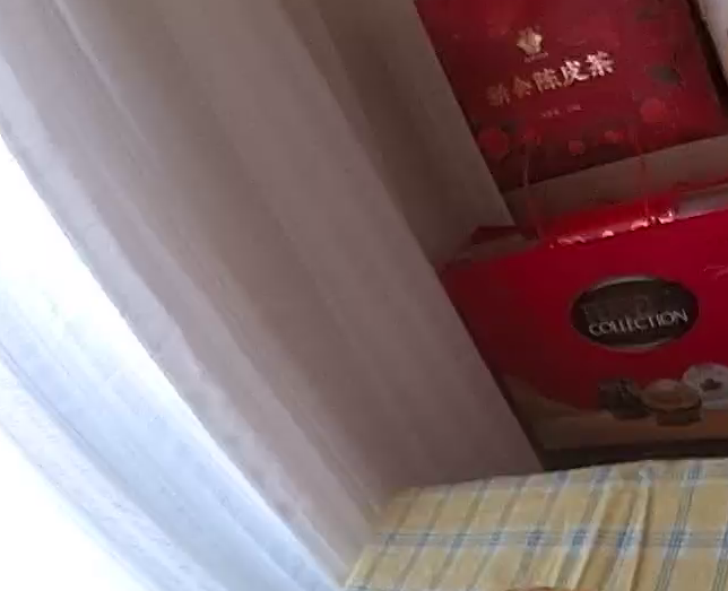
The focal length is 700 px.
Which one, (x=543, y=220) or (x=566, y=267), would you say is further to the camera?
(x=543, y=220)

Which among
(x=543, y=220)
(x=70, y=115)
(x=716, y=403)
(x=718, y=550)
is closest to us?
(x=718, y=550)

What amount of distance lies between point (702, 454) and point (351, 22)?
20.56 inches

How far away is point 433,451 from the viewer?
22.45 inches

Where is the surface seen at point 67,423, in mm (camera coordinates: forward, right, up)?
(423, -197, -70)

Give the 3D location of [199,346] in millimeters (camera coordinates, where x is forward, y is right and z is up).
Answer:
(419, -101, -27)

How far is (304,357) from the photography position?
490 mm

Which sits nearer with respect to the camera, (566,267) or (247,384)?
(247,384)

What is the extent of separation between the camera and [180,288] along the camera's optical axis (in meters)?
0.416

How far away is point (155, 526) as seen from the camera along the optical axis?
459 millimetres

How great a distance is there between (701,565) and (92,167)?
1.338 ft

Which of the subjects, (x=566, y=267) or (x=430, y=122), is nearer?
(x=566, y=267)

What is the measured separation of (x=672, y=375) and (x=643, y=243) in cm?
13.7

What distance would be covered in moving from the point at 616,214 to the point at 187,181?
0.343 meters

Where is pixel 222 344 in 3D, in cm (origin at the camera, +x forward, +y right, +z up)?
(43.0, -8.9, -2.7)

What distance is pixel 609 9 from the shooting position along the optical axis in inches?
20.66

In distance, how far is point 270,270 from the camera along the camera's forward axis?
0.483m

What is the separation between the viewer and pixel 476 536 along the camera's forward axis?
0.404m

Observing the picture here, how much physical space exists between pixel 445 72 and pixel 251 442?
15.10 inches

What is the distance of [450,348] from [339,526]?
0.169 metres

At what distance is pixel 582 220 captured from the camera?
22.93 inches

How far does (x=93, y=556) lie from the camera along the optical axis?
46.4cm

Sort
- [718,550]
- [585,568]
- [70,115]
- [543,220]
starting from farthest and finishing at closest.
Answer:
[543,220], [70,115], [585,568], [718,550]
